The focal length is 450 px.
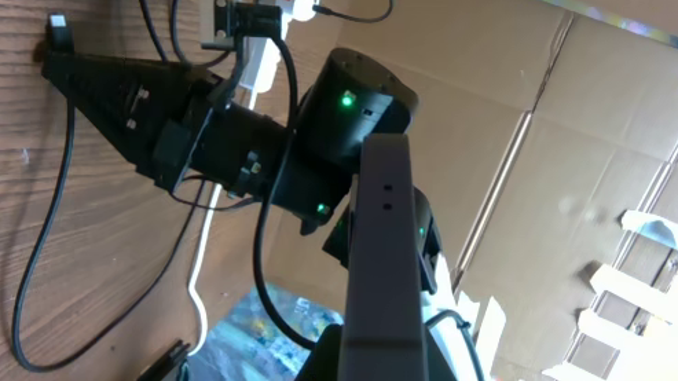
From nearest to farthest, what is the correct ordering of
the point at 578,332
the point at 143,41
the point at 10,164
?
the point at 10,164 → the point at 143,41 → the point at 578,332

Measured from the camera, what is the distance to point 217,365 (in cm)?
119.0

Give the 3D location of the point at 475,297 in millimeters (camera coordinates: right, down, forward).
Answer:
(319, 251, 1031)

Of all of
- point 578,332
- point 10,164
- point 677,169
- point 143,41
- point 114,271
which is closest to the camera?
point 10,164

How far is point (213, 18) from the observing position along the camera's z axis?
279mm

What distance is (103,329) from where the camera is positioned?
48.6cm

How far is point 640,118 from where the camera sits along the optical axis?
2.861 feet

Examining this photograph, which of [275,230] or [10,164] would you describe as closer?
[10,164]

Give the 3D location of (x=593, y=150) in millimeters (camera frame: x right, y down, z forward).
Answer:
(532, -83, 904)

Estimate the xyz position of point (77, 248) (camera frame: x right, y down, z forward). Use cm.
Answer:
(-22.5, 5.0, 39.6)

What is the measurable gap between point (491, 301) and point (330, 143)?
0.866m

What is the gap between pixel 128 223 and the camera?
45.8 cm

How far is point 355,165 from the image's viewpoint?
0.998 feet

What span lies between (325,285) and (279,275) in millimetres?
115

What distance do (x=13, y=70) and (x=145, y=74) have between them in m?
0.076

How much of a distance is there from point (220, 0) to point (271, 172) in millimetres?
113

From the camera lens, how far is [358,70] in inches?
11.35

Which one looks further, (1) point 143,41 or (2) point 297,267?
(2) point 297,267

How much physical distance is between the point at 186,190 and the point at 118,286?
0.428 feet

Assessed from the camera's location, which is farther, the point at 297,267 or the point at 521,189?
the point at 297,267

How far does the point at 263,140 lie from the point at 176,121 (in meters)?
0.056

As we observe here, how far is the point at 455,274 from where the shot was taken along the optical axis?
1.027 metres

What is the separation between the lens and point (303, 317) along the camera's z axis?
112.7 cm
